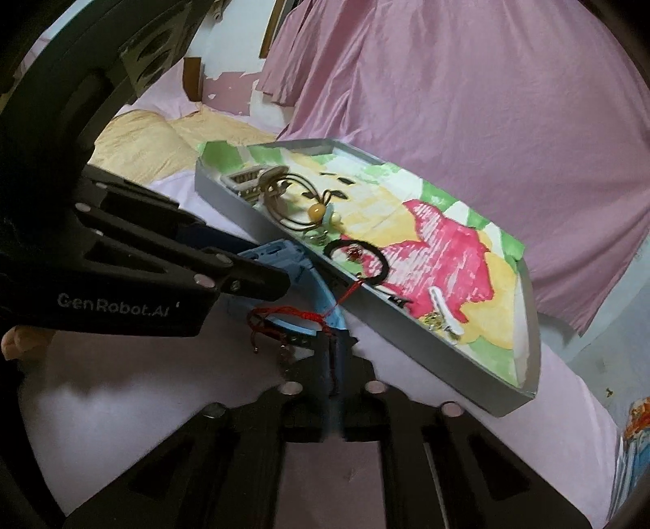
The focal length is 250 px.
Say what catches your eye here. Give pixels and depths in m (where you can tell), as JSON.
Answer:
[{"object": "red cord", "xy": [284, 313]}, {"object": "tray", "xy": [406, 338], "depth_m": 0.143}, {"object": "blue strap", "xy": [321, 301], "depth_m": 0.142}]

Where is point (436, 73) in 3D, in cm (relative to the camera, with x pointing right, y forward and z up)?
(39.8, 62.1, 73.1)

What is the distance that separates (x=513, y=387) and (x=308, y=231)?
0.644 ft

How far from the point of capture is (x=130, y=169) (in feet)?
2.298

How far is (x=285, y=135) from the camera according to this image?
989 mm

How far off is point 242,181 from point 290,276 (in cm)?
12.5

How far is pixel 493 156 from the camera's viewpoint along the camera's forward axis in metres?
0.662

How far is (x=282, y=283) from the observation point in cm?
12.8

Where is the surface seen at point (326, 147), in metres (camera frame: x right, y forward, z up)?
(-0.001, 0.363, 0.202)

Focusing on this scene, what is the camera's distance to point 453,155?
2.431 feet

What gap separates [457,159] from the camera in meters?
0.740

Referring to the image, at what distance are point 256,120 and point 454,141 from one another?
4.426 feet

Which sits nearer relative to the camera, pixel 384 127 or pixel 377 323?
pixel 377 323

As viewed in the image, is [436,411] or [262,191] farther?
[262,191]

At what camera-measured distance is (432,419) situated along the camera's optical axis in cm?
6.6

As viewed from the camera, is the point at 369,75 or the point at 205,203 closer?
the point at 205,203

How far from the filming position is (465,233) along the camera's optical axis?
0.289 metres
